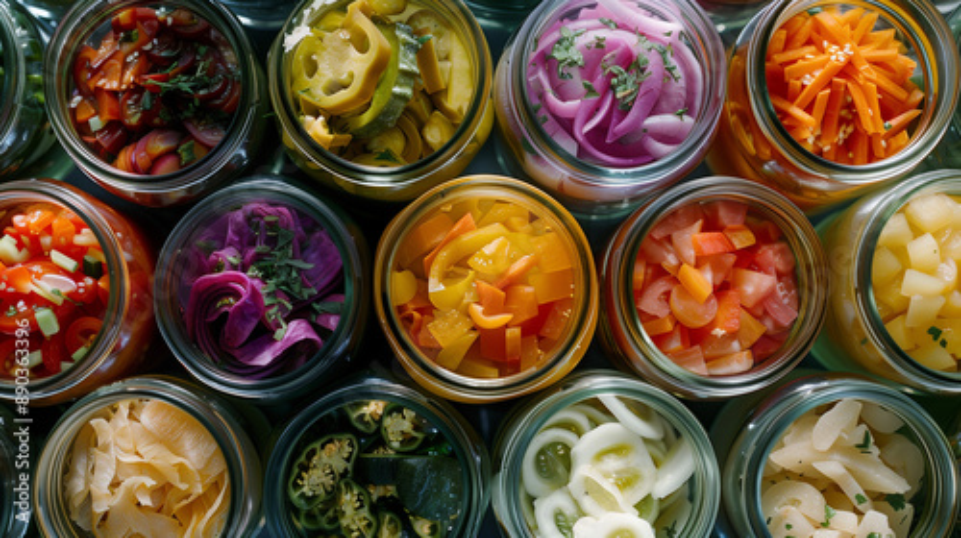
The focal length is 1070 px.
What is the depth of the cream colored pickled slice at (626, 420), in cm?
42.8
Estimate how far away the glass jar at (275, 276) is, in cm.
42.2
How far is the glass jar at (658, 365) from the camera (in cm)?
42.4
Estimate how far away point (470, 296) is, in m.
0.420
